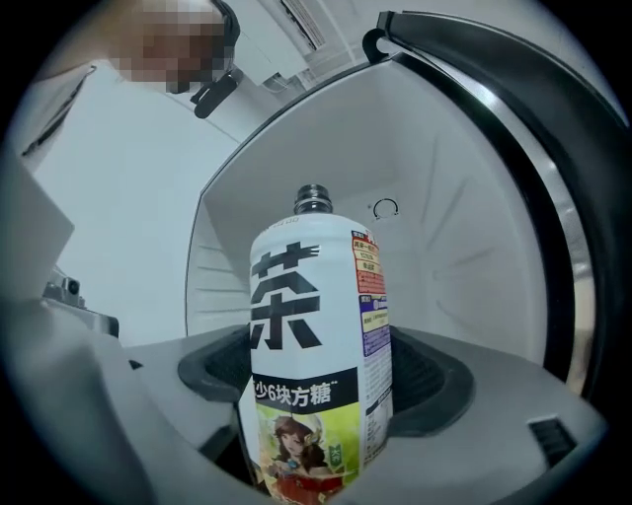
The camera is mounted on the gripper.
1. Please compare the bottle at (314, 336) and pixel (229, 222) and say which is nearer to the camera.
The bottle at (314, 336)
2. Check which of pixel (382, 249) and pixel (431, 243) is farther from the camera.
Pixel (382, 249)
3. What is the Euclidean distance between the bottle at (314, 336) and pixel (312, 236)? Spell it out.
Four centimetres
